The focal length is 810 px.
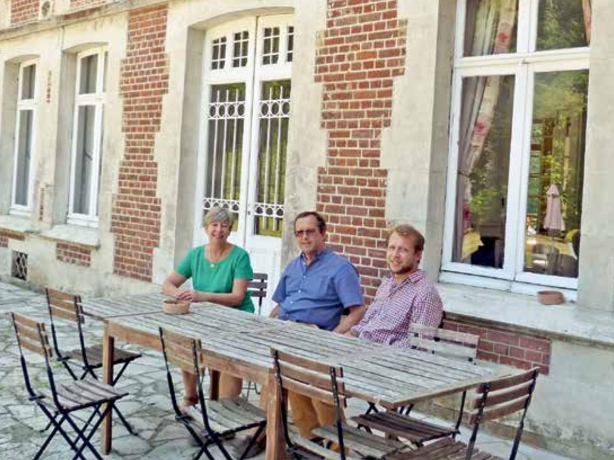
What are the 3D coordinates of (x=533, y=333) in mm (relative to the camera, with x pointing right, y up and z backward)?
(1427, -652, -5117)

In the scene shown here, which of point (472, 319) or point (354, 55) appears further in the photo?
point (354, 55)

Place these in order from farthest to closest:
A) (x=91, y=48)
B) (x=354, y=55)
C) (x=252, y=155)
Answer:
(x=91, y=48)
(x=252, y=155)
(x=354, y=55)

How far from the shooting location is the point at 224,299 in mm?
5374

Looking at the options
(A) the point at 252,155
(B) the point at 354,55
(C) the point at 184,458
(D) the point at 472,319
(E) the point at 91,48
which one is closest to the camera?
(C) the point at 184,458

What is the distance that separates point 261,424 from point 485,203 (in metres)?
2.76

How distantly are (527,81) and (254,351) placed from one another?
2.91m

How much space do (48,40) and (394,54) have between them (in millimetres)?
6147

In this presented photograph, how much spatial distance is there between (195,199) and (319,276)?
3573 mm

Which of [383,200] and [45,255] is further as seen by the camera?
[45,255]

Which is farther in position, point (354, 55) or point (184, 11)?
point (184, 11)

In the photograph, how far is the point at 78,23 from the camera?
9.99m

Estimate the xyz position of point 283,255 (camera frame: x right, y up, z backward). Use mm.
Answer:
(-207, -222, -7030)

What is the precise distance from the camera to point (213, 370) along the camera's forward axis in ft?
15.6

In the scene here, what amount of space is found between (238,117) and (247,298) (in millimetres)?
2939

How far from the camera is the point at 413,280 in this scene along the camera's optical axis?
15.5 feet

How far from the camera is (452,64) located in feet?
19.7

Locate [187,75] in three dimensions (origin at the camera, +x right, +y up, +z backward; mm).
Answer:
(-1226, 1587, -8300)

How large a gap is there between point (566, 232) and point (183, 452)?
9.35 ft

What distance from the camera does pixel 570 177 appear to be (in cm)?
541

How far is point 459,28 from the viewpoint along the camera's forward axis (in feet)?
19.6

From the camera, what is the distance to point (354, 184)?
640 cm

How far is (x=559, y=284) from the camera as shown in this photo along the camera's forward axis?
5396mm
